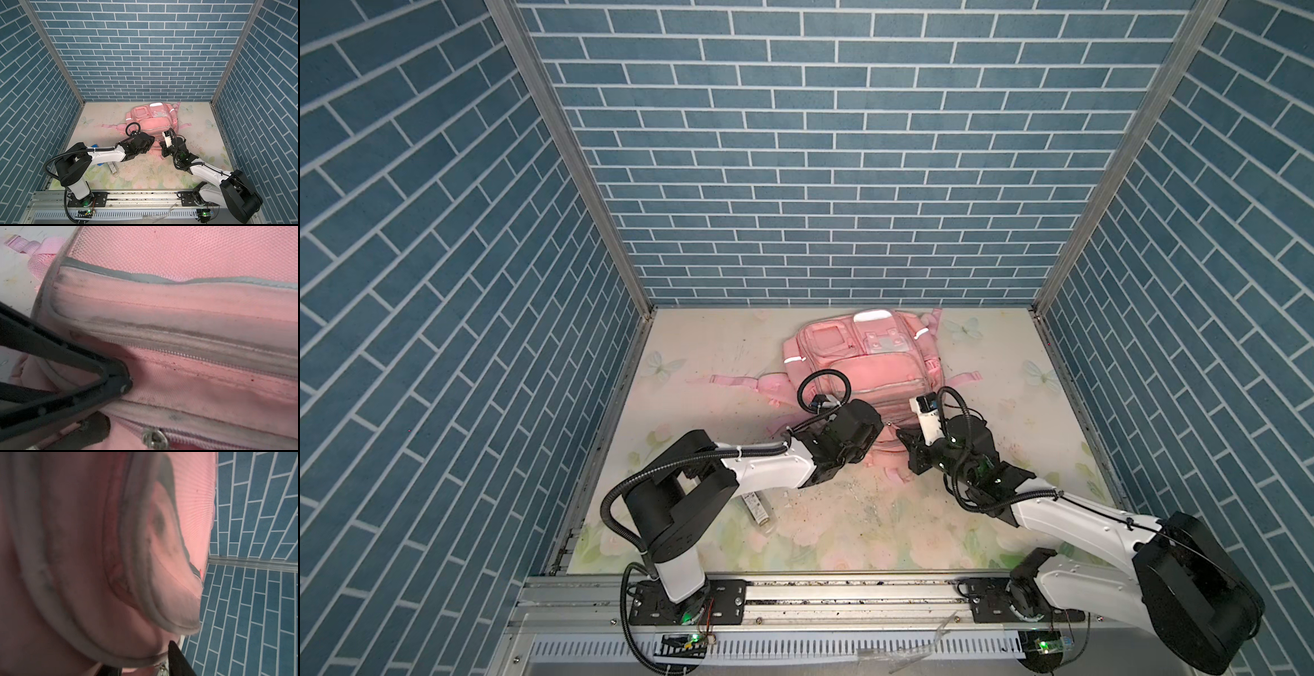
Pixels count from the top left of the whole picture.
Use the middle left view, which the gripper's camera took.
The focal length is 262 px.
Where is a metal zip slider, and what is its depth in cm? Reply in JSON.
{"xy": [155, 439], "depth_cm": 13.5}
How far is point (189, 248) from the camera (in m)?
0.177
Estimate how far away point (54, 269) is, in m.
0.177
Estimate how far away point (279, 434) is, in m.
0.124
